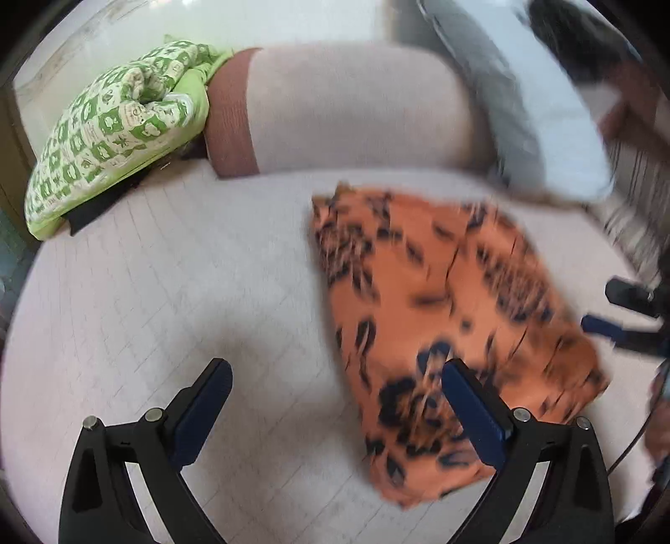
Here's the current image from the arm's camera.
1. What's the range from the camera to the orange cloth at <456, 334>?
I'd say 16.7 cm.
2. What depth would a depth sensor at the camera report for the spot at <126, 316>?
Looks like 21.2 cm.
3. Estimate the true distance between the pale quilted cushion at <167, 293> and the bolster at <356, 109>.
Estimated: 37.2 cm.
